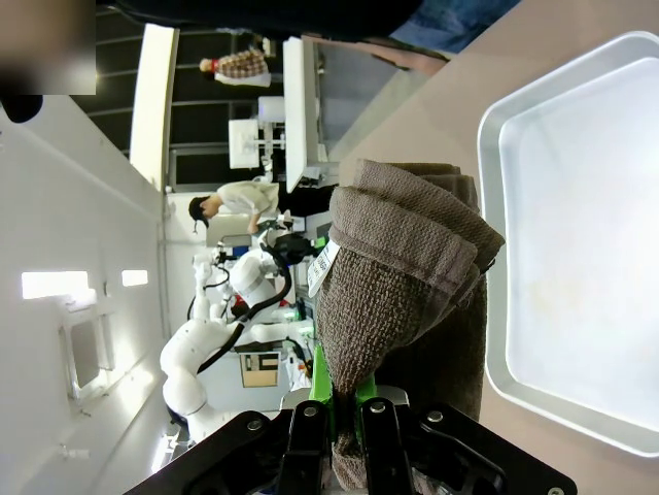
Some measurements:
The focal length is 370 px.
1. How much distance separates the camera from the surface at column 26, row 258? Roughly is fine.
Approximately 1.8 meters.
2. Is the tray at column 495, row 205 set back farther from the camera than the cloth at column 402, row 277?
yes
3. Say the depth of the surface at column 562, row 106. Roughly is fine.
0.3 meters or so.
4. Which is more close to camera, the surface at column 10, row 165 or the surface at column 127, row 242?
The closer one is the surface at column 10, row 165.
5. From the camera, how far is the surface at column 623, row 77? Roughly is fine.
Maybe 0.2 meters.
